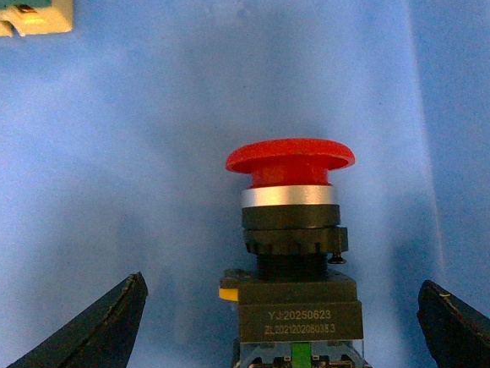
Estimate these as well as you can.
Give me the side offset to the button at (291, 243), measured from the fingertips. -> 0.3 centimetres right
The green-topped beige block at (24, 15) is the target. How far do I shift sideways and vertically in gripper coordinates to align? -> 8.7 centimetres left; 6.9 centimetres up
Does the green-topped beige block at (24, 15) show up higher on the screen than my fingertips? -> yes
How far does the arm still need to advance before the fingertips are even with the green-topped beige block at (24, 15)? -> ~5.8 centimetres
